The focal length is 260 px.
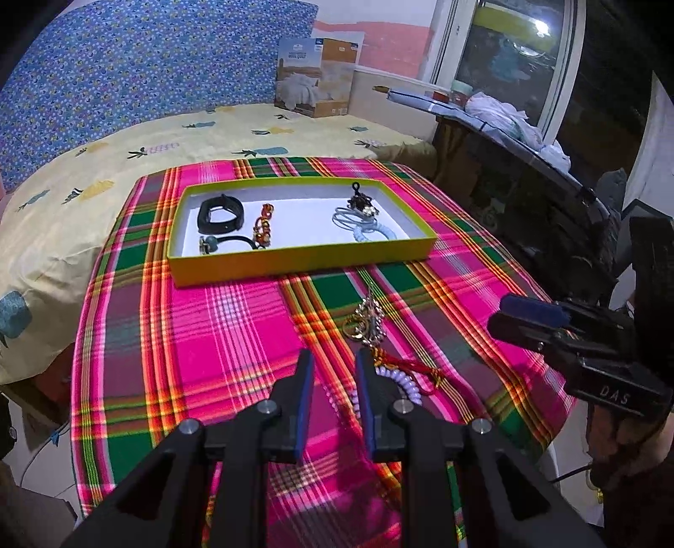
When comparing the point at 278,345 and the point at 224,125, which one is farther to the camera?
the point at 224,125

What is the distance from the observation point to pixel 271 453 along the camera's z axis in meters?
0.064

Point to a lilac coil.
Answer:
(405,388)

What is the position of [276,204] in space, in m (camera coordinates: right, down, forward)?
(-0.076, -0.112, 0.323)

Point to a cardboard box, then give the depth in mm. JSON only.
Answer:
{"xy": [320, 80], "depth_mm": 1078}

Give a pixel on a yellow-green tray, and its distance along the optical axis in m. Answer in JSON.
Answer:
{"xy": [303, 258], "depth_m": 0.228}

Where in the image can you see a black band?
(221, 213)

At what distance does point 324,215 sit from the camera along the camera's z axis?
324 mm

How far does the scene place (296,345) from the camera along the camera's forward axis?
19.0cm

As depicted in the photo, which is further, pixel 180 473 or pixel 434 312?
pixel 434 312

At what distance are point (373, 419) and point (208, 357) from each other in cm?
13.8

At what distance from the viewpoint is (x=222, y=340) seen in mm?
179

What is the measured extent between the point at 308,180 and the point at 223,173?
0.162 meters

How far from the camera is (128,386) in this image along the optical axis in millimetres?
131

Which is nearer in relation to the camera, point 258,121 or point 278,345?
point 278,345

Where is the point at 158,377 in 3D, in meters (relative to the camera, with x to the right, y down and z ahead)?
(-0.124, 0.062, 0.145)

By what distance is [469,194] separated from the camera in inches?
48.40

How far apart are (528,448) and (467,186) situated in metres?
1.376

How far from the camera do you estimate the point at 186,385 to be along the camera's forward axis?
0.148 m

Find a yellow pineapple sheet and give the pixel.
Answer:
(127, 139)

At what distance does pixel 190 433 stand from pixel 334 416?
0.368 ft

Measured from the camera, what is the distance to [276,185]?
1.046ft

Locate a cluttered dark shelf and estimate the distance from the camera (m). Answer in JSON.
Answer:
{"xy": [505, 175], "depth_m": 1.037}
